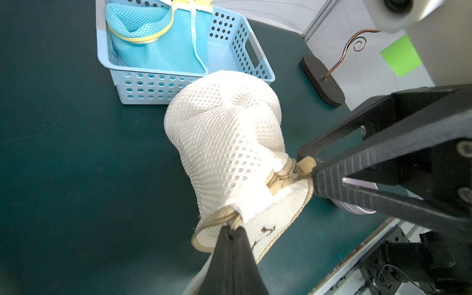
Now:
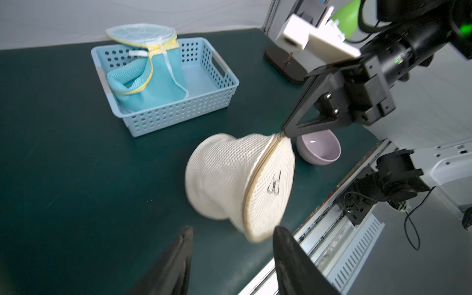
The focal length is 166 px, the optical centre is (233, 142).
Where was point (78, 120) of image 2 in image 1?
[53, 58]
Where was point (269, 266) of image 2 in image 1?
out of view
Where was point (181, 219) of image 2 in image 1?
[154, 241]
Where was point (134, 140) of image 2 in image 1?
[121, 107]
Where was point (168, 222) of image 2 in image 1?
[133, 241]
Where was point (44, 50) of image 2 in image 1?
out of view
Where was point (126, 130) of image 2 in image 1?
[114, 91]
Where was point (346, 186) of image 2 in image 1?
[372, 247]
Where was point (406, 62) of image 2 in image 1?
moved
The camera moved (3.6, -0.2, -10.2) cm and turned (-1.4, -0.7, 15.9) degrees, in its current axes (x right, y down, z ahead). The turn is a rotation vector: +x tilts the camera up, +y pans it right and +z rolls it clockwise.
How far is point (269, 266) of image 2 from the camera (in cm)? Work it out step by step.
In image 1: out of view, so can't triangulate
Depth by eye: about 31.9 cm
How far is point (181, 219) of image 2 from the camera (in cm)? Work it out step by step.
In image 1: (154, 241)
Lens distortion: small, but non-square pixels can throw off triangulation
Depth by eye: about 32.1 cm
